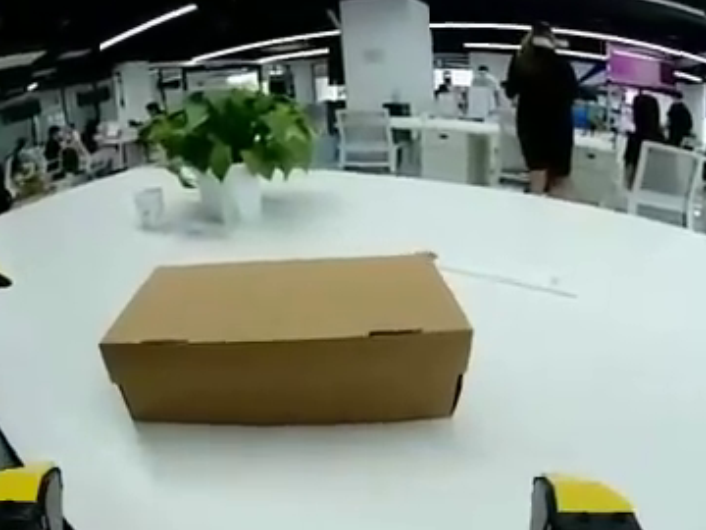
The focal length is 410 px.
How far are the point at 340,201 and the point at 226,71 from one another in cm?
557.3

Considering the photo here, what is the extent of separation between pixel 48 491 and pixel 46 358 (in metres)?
0.45

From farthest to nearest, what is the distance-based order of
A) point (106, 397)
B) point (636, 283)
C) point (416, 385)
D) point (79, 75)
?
point (79, 75)
point (636, 283)
point (106, 397)
point (416, 385)

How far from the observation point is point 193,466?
0.28m

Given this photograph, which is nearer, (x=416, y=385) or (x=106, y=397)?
(x=416, y=385)

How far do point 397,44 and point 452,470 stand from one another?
605.9 centimetres

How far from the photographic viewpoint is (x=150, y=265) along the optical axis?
0.66 metres

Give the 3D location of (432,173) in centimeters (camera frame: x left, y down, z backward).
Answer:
(-66.2, -74.2, -331.4)

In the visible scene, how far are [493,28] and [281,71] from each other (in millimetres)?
3459

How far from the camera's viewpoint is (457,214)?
0.91 metres

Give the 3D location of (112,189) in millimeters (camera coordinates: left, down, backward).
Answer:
(914, -304, -1389)

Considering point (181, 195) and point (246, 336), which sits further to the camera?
point (181, 195)

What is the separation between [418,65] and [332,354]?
19.715 ft

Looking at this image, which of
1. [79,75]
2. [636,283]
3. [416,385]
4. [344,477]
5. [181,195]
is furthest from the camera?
[79,75]

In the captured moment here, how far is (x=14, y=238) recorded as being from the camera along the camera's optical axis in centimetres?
88.6

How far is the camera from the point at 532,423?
32.8cm

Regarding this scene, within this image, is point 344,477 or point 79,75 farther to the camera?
point 79,75

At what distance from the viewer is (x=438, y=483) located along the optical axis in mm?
275

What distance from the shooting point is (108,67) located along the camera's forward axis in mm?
5150

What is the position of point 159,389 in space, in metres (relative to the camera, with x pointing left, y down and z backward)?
(0.159, 0.104, -0.308)

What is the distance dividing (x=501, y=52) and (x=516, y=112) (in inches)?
161.68

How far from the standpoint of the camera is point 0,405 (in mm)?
311

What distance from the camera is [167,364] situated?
0.973 feet
